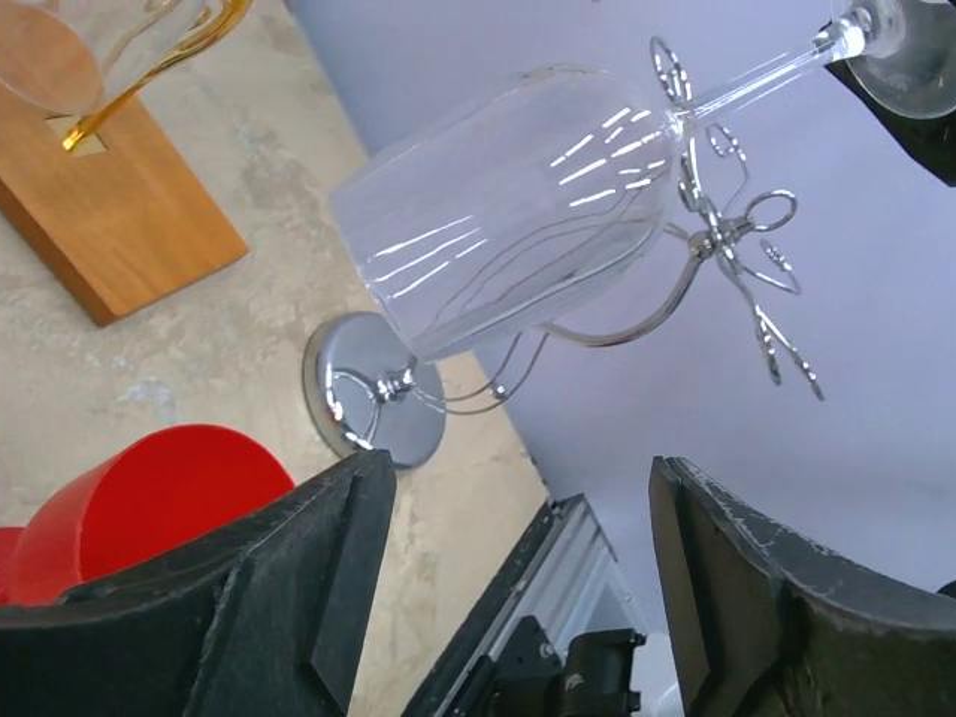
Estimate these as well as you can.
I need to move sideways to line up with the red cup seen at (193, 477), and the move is 5.3 in left.
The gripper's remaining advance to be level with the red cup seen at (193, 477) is 2.1 in.
